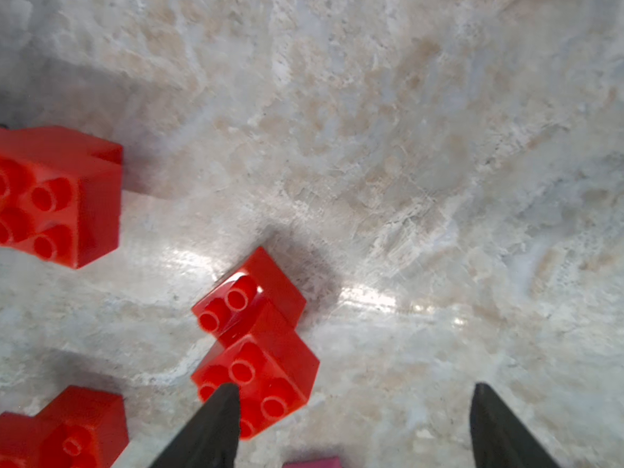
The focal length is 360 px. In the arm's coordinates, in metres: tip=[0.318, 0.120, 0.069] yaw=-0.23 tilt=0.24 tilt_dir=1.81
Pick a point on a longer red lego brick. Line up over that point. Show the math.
Longer red lego brick: at (88, 412)
Spot straight below the gripper: (378, 289)
Offset right in the image ≈ -0.141 m
Offset up in the image ≈ -0.067 m
Image right, in the arm's axes = (cos(yaw), sin(yaw)) = (cos(-0.23), sin(-0.23)) = (0.974, -0.228)
Image up, in the arm's axes = (-sin(yaw), cos(yaw)) = (0.228, 0.974)
Move = offset right × image right + offset up × image up = -0.141 × (0.974, -0.228) + (-0.067) × (0.228, 0.974) = (-0.153, -0.033) m
New position = tip + move = (0.318, 0.120) + (-0.153, -0.033) = (0.165, 0.087) m
Distance to move = √((-0.153)² + (-0.033)²) = 0.157 m
Already lined up (within 0.02 m)? 0.157 ≥ 0.02, so no
